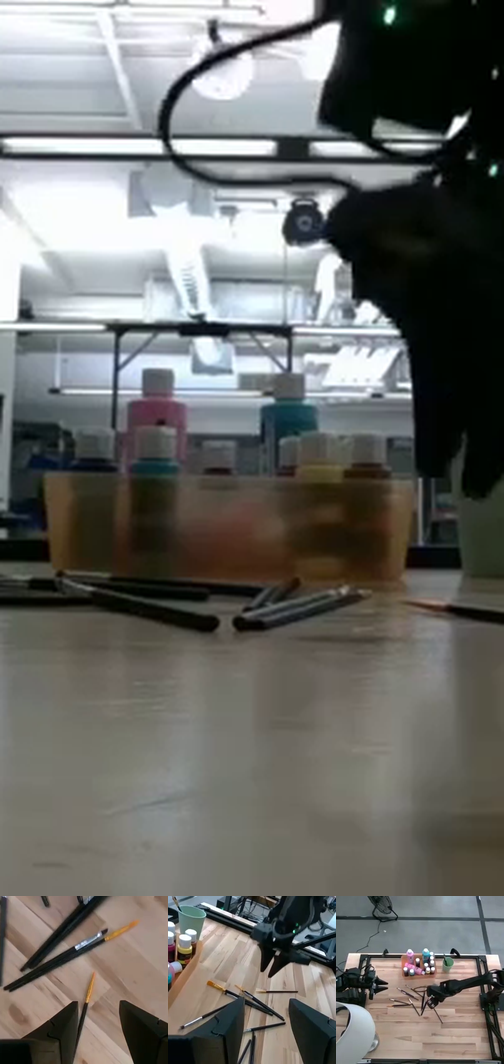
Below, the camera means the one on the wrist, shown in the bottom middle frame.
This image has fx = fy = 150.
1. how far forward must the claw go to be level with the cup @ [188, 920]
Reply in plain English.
The axial distance from the jaws to the cup @ [188, 920] is 0.379 meters.
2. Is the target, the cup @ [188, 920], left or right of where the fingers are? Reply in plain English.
Measured against the claw, the cup @ [188, 920] lies left.
